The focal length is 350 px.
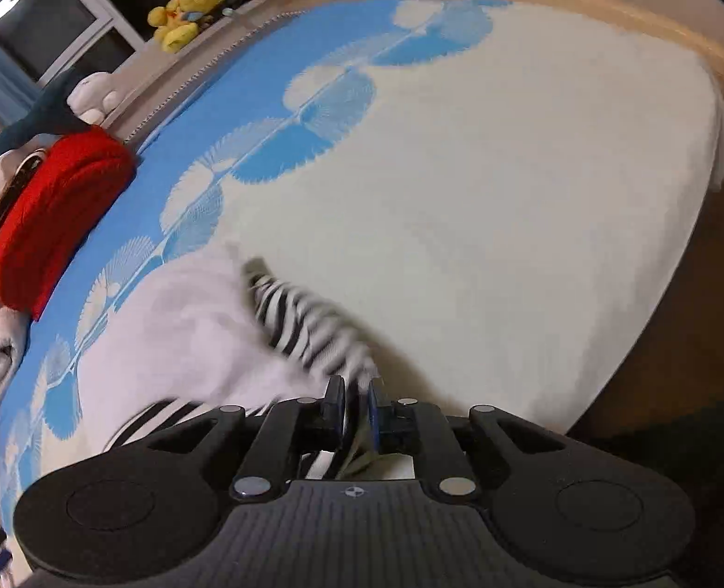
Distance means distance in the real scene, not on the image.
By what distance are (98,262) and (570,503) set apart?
853 millimetres

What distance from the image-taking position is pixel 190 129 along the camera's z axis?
721 mm

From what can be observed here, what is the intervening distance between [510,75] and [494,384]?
381 millimetres

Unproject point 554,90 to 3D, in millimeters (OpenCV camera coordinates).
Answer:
(227, -240, 311)

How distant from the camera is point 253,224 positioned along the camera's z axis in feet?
1.298

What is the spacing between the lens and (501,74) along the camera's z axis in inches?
14.08

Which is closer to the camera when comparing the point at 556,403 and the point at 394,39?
the point at 556,403

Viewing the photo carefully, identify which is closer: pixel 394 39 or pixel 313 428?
pixel 313 428

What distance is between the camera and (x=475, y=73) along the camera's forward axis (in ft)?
1.236

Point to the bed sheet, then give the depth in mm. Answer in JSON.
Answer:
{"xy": [499, 224], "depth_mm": 264}

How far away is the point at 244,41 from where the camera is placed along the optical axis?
1.025 m

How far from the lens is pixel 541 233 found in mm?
245

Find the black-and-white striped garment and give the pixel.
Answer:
[303, 327]

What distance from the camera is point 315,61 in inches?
23.65

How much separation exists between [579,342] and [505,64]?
0.385m

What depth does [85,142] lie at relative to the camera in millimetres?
669

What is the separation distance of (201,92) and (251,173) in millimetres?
710

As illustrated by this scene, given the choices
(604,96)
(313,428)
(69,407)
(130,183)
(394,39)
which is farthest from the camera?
(130,183)

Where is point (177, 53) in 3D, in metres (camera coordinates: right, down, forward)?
(-0.708, -0.943, 0.963)
